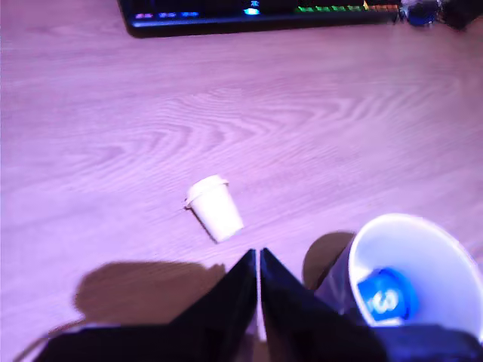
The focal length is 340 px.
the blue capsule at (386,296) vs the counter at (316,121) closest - The blue capsule
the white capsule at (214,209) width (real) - 30mm
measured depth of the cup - 226mm
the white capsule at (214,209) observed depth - 248mm
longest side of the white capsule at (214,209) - 48mm
